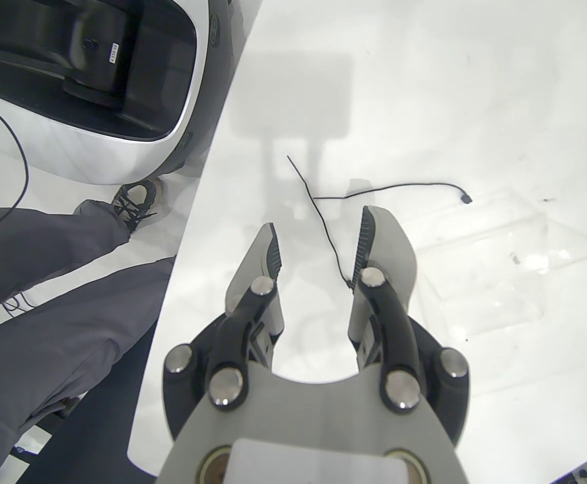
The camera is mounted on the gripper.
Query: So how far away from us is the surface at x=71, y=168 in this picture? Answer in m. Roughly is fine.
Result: approximately 0.52 m
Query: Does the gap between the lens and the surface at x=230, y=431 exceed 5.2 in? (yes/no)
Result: no
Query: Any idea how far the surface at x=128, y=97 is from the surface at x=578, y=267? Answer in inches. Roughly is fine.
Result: approximately 30 in
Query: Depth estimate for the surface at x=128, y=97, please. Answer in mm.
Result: approximately 521 mm
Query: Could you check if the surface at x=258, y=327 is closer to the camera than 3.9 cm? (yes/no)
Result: no
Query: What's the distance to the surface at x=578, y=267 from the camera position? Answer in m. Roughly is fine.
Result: approximately 0.15 m
